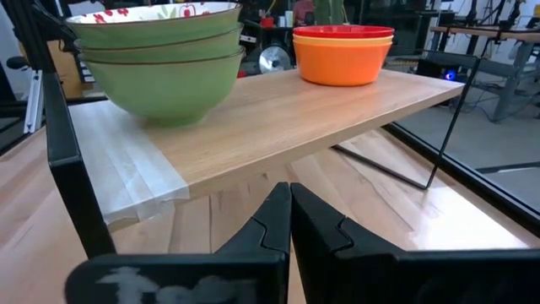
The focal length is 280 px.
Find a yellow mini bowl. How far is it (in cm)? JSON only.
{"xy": [308, 40], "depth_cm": 30.5}
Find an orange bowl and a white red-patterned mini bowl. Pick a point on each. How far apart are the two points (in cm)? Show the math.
Orange bowl: pixel (342, 66), depth ≈ 30.2 cm
White red-patterned mini bowl: pixel (167, 24), depth ≈ 15.2 cm
Difference in the image plane ≈ 14.0 cm
Depth difference = 30.2 − 15.2 = 15.0 cm
Distance = √(difference in the image plane² + depth difference²) = √(14.0² + 15.0²) = 20.5 cm
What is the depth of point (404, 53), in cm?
474.1
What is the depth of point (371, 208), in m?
0.35
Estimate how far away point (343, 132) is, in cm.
21.5
